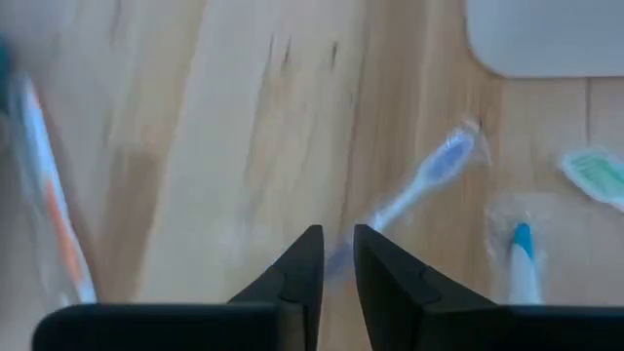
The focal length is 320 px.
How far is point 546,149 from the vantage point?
0.162 m

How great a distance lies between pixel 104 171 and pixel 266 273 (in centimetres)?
14.9

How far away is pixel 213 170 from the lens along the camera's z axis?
0.169m

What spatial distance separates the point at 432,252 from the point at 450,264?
11 mm

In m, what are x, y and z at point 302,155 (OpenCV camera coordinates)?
(-0.006, -0.012, 0.168)

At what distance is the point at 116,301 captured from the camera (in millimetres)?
159

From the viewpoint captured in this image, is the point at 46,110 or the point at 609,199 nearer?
the point at 609,199

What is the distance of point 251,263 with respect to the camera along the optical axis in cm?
15.9

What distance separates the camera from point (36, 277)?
163 millimetres

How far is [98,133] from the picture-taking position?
17.7 cm

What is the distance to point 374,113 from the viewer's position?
0.170m

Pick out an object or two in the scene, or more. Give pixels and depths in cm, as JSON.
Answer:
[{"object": "blue-headed toothbrush", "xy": [421, 183], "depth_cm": 16.2}]

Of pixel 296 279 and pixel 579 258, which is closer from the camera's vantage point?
pixel 296 279

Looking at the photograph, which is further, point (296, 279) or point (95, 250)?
point (95, 250)

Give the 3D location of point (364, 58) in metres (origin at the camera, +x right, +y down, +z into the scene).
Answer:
(0.028, -0.068, 0.177)

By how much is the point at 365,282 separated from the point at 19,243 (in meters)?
0.188

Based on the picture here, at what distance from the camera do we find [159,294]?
0.520ft

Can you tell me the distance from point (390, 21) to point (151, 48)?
14.0cm
